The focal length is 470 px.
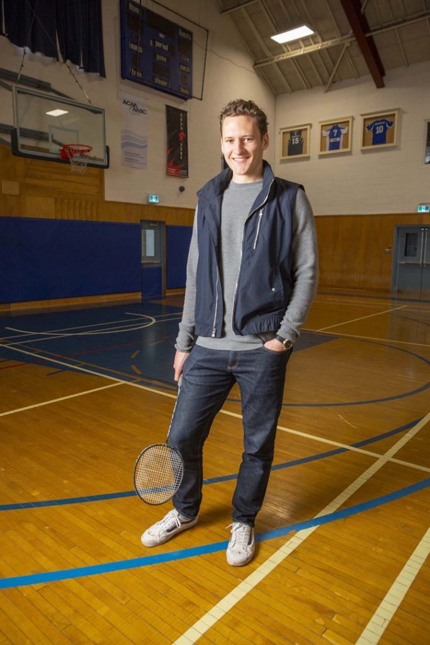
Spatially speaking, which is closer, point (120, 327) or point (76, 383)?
point (76, 383)

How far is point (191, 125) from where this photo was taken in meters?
14.2

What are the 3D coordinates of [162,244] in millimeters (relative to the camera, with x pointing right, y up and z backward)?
(-1579, 2340, -14141)

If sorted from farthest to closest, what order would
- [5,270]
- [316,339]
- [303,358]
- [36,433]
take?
[5,270] → [316,339] → [303,358] → [36,433]

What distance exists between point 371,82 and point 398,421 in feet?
47.5

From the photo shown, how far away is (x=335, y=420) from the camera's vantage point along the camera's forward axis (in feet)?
13.3

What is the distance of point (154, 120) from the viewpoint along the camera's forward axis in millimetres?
13172

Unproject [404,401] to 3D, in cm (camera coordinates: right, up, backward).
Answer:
(183, -76, -457)

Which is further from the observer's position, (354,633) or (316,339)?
(316,339)

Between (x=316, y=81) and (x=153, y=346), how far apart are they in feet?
43.9

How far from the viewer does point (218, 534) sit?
94.6 inches

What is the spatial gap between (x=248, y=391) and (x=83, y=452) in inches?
71.6

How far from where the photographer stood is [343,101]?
1577 centimetres

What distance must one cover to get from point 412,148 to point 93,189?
384 inches

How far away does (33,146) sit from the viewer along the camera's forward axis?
33.0 ft

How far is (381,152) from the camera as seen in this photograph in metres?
15.2

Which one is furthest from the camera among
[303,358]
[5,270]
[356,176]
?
[356,176]

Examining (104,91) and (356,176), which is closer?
(104,91)

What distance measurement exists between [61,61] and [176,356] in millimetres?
10951

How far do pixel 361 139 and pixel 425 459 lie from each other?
14413 mm

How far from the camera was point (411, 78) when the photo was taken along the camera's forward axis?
14469 millimetres

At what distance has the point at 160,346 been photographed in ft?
22.6

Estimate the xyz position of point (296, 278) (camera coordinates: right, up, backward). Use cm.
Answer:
(35, 19, -204)
